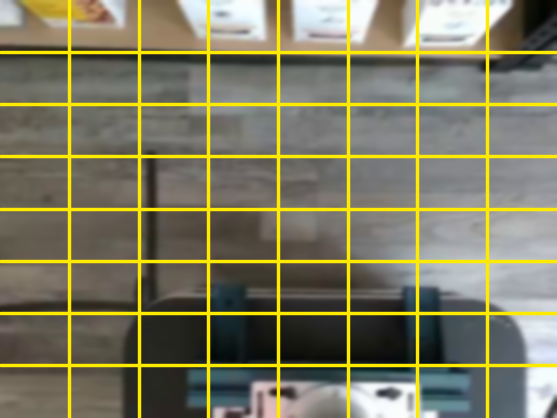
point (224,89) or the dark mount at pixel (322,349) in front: The dark mount at pixel (322,349).
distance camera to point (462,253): 98.5cm.
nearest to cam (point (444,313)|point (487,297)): Point (444,313).
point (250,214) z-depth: 99.5cm.
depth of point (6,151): 101.0cm.
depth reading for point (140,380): 64.0cm.
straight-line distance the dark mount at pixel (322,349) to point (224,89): 56.2cm.
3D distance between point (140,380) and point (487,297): 65.6cm.
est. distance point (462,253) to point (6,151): 88.6cm.
